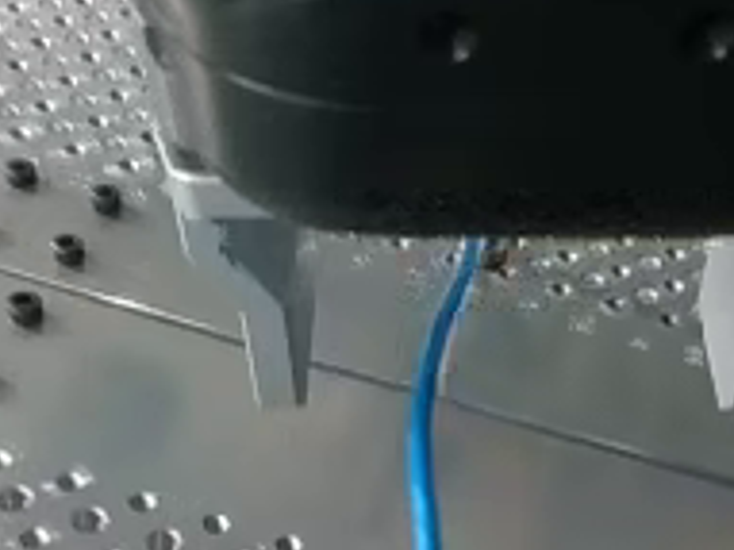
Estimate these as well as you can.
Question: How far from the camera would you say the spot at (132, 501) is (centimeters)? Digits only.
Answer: 31.2

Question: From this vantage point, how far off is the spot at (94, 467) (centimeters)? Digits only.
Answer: 31.7

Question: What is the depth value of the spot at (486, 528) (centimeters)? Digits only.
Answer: 32.4

